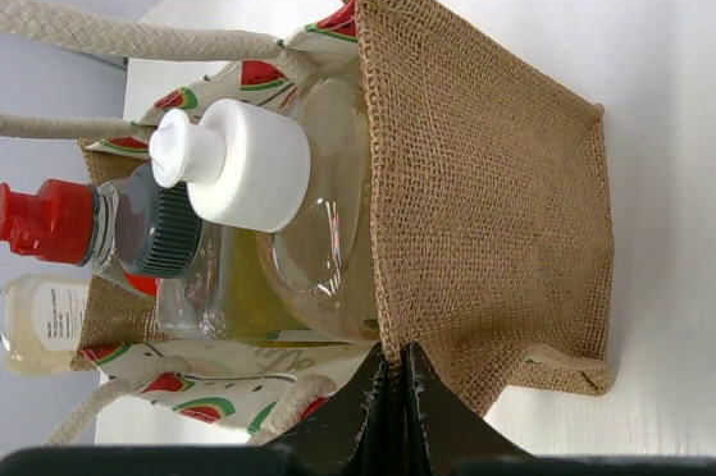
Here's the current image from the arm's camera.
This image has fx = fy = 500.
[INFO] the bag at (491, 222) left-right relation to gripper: right
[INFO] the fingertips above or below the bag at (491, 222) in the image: below
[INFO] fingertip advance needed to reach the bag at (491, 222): 3.5 cm
